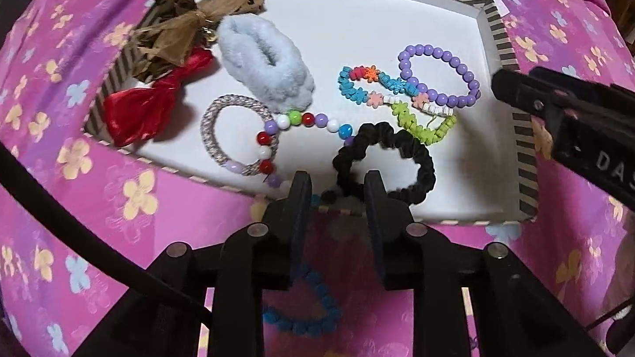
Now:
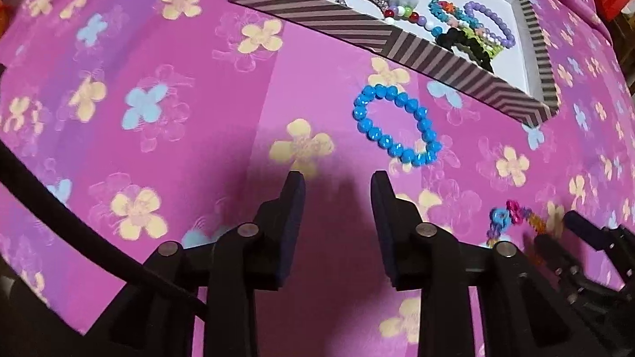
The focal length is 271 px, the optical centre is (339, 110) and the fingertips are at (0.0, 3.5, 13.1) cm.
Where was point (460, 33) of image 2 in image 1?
[379, 128]
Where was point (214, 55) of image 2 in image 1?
[108, 223]
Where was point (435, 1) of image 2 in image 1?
[345, 75]
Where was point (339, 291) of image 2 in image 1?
out of view
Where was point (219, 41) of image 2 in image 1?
[109, 206]
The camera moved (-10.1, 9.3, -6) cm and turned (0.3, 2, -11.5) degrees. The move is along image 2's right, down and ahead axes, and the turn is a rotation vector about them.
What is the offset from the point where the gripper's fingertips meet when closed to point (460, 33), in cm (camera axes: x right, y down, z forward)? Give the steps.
Same point in image 1: (379, 128)
Lens distortion: too large to triangulate
Depth by eye ≈ 23.9 cm
Right of the camera ≈ 11.9 cm
Down from the camera ≈ -7.6 cm
Offset = (right, down, depth) - fingertips = (11.9, -7.6, 23.9) - (0.0, 3.5, 13.1) = (11.9, -11.1, 10.8) cm
Between the fingers? no
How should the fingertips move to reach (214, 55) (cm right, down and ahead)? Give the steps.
Same point in image 1: (108, 223)
Lens distortion: too large to triangulate
Depth by eye ≈ 19.0 cm
Right of the camera ≈ -9.7 cm
Down from the camera ≈ -4.3 cm
Offset = (right, down, depth) - fingertips = (-9.7, -4.3, 19.0) - (0.0, 3.5, 13.1) = (-9.7, -7.8, 5.9) cm
Between the fingers? no
